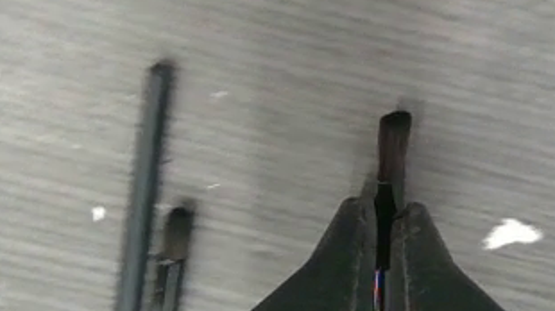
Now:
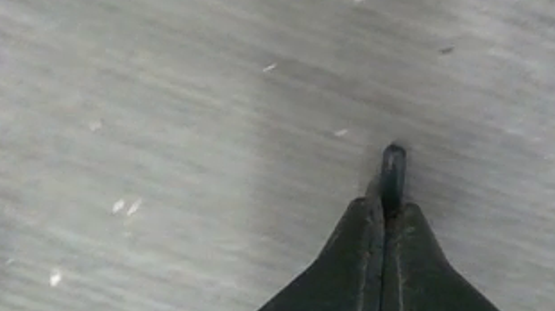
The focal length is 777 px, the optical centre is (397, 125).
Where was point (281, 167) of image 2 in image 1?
[135, 15]
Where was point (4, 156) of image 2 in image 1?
out of view
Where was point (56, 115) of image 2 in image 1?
out of view
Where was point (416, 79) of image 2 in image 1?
out of view
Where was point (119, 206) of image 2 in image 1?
out of view
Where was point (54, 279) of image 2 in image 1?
out of view
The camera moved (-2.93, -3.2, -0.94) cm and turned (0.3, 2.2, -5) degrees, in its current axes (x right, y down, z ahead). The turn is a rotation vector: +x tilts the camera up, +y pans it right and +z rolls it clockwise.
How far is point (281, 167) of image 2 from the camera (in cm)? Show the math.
Same point in image 1: (135, 15)
Lens distortion: small
With the camera's turn undone = (135, 15) rotated by (-0.3, -2.2, 5) degrees = (112, -6)
Shift in y = -6 − 167 = -173 px
Pixels from centre = -6 − 125 = -131 px
Depth = (focal length × move down − pixels from centre × move ahead) ÷ shift = (777 × (-3.2) − (-131) × (-0.94)) ÷ (-173) = (-2486.4 − 123.14) ÷ (-173) = -2609.54 ÷ (-173) = 15.1 cm
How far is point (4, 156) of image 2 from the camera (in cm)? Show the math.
Same point in image 1: out of view, so can't triangulate
Estimated depth ≈ 15.0 cm
